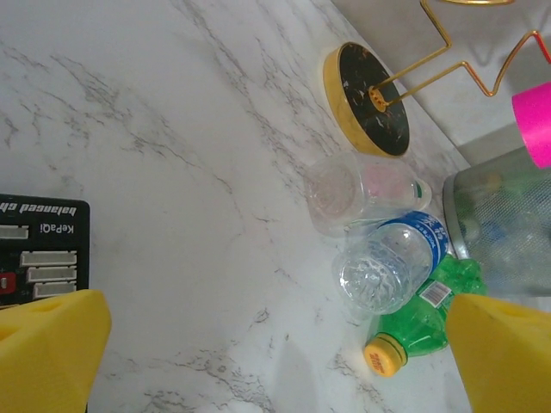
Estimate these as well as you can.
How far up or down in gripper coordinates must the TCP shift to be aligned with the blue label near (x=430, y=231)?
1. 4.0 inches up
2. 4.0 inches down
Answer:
2.
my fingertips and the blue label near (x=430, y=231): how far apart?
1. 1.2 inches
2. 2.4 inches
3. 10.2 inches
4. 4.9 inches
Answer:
3.
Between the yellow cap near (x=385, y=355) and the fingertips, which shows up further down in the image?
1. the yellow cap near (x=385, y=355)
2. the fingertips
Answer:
1.
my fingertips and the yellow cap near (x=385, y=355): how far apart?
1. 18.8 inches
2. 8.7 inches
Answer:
2.
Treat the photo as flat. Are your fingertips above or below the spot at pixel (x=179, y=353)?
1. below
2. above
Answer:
2.
